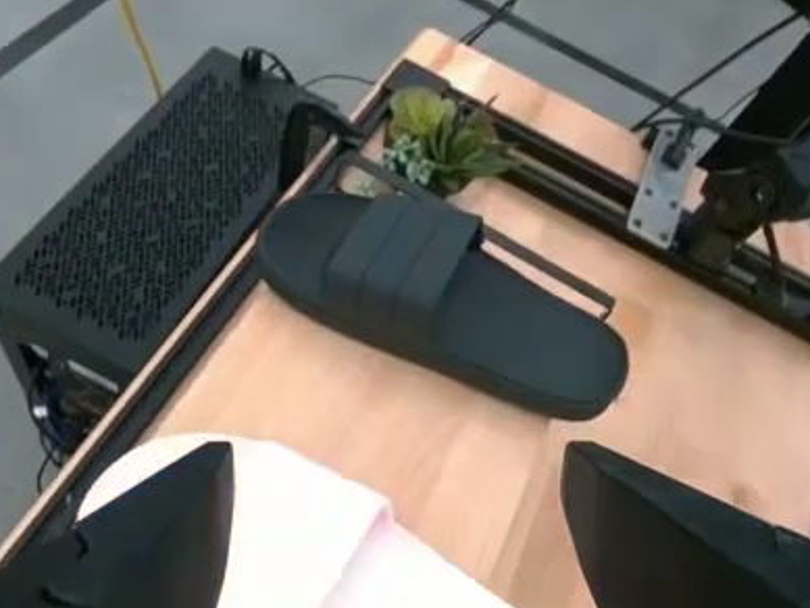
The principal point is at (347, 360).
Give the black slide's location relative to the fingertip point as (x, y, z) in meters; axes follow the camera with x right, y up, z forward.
(0.009, 0.072, 0.273)
